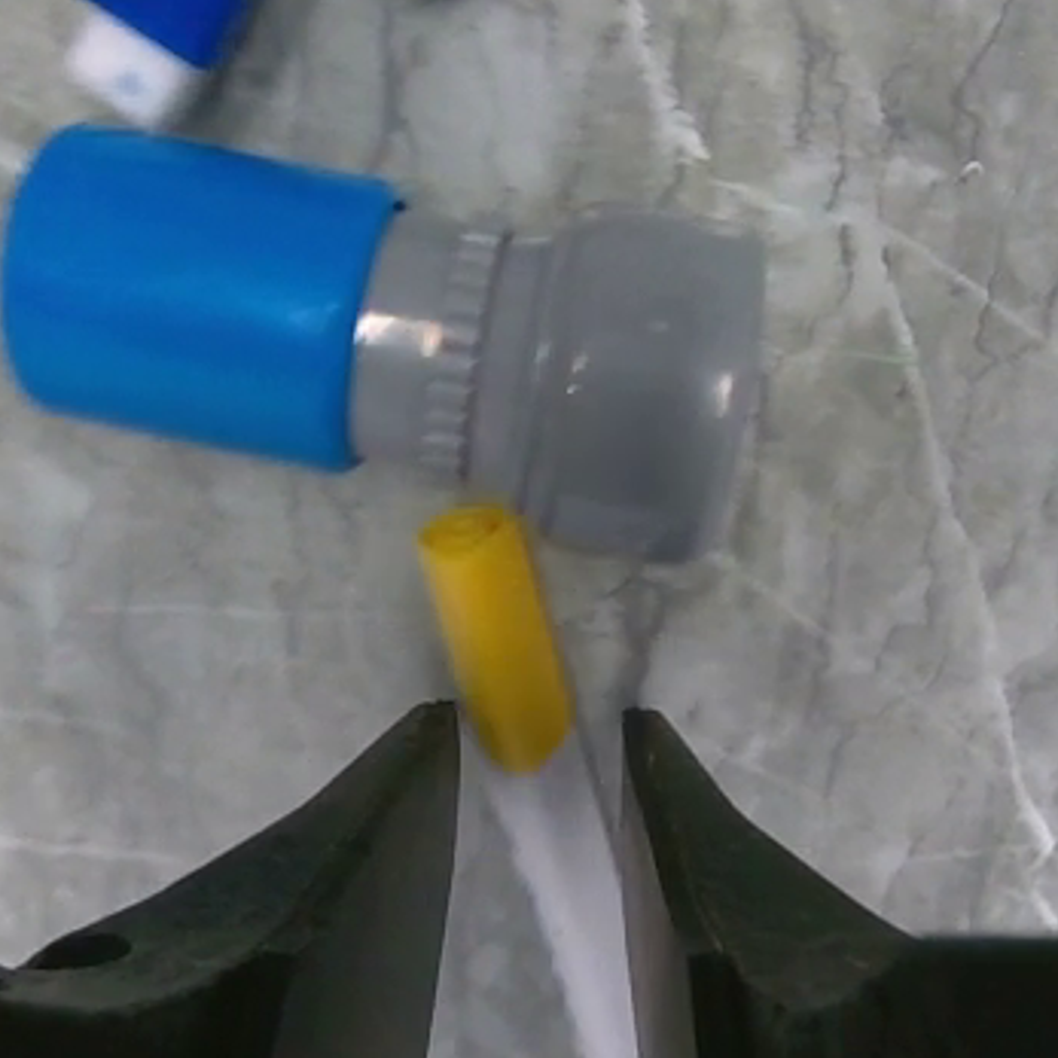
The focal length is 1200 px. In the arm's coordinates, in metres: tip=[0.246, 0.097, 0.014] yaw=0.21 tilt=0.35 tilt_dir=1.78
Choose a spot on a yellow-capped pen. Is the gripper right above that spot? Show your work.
Yellow-capped pen: at (495, 635)
Spot straight below the gripper: (532, 730)
Error right in the picture: about -0.003 m
Error up in the picture: about 0.018 m
Picture right, in the arm's axes = (cos(yaw), sin(yaw)) = (cos(0.21), sin(0.21)) = (0.978, 0.208)
Picture up, in the arm's axes = (-sin(yaw), cos(yaw)) = (-0.208, 0.978)
Move = error right * picture right + error up * picture up = -0.003 * (0.978, 0.208) + 0.018 * (-0.208, 0.978) = (-0.007, 0.017) m
Target = tip + move = (0.246, 0.097) + (-0.007, 0.017) = (0.239, 0.114) m
Length of the move = sqrt((-0.007)^2 + 0.017^2) = 0.018 m
Lined up (within 0.02 m)? 0.018 < 0.02, so yes
